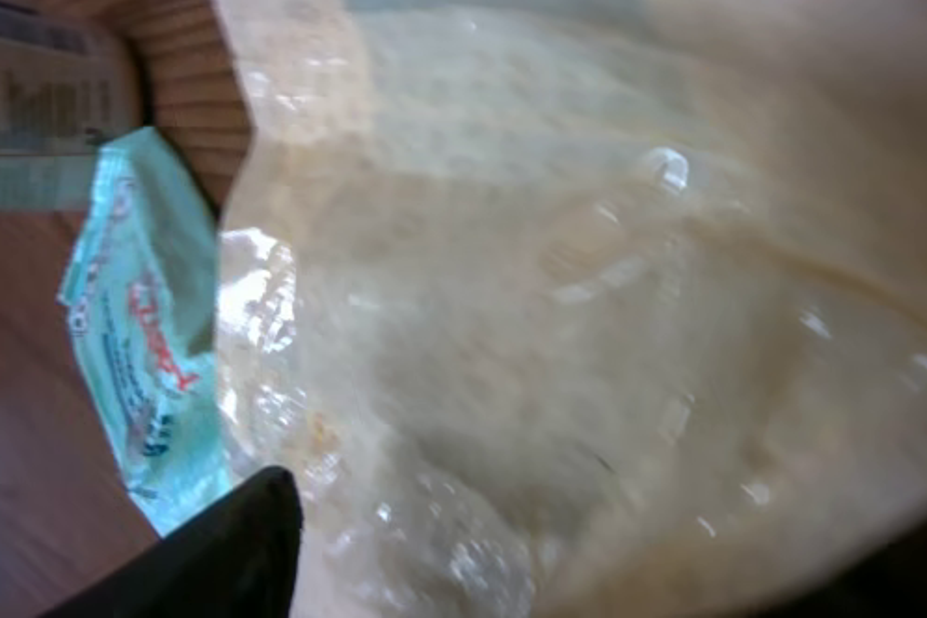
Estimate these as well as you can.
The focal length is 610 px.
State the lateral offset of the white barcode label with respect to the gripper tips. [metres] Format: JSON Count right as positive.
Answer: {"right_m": -0.155}
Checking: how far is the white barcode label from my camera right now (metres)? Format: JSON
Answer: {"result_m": 0.180}
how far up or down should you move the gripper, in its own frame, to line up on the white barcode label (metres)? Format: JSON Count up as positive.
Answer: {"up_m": 0.066}
